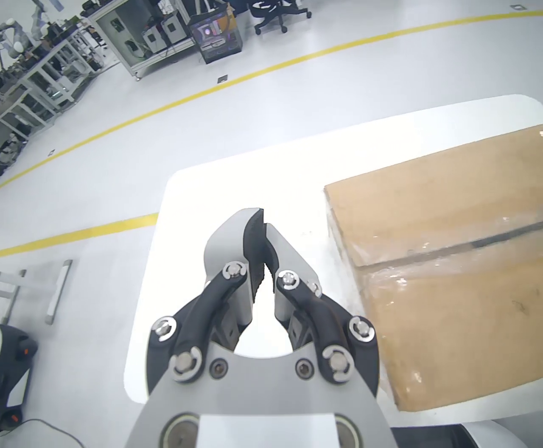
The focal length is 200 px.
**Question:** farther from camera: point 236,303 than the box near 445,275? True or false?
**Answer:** false

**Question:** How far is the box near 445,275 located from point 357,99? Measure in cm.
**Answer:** They're about 160.1cm apart.

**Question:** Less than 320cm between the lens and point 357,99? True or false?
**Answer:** true

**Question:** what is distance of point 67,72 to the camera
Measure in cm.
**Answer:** Somewhere near 341.2cm.

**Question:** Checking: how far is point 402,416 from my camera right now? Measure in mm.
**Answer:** The depth is 262mm.

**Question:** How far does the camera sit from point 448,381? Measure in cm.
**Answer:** 15.3cm from the camera.

